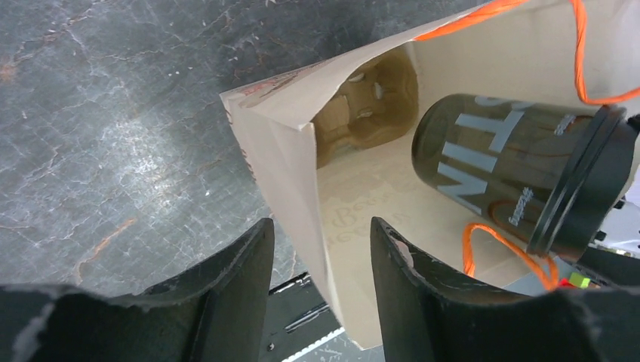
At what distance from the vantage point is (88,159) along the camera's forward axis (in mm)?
320

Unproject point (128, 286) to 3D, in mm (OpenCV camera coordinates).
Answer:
(-224, 120, 369)

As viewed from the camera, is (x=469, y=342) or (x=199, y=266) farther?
(x=199, y=266)

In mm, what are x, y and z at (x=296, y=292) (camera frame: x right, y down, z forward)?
(-40, 156, 458)

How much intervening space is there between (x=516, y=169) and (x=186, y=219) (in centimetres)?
33.2

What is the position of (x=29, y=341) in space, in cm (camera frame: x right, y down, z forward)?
(-2.7, 1.5, 3.0)

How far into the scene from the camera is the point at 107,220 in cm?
34.2

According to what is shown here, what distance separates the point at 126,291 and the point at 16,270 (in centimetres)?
10.0

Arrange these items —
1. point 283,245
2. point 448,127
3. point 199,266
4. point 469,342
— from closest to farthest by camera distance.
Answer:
1. point 469,342
2. point 199,266
3. point 448,127
4. point 283,245

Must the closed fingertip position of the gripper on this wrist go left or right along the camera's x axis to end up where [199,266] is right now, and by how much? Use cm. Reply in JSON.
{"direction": "left", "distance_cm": 3.3}

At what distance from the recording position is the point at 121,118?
321 millimetres

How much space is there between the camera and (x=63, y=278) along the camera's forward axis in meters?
0.341

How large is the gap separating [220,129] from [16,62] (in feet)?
0.579

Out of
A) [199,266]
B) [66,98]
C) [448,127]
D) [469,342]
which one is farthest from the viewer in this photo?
[66,98]

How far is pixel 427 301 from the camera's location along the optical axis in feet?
0.212

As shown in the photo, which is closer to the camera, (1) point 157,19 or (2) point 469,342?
(2) point 469,342

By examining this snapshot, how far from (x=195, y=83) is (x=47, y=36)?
123 mm

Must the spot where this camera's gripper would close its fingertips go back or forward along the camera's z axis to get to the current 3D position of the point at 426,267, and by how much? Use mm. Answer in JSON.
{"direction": "back", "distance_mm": 62}

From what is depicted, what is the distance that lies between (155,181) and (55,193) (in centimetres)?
8.9

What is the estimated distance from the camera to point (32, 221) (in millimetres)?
316

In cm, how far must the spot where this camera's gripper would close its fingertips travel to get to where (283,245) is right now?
29.3

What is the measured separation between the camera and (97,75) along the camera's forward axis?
11.95 inches

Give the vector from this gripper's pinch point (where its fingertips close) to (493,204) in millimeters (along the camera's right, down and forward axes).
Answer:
(99, -5, 38)

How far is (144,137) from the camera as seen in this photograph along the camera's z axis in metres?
0.333

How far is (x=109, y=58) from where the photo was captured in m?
0.303

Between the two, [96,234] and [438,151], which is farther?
[96,234]

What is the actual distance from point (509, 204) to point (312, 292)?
34.7 centimetres
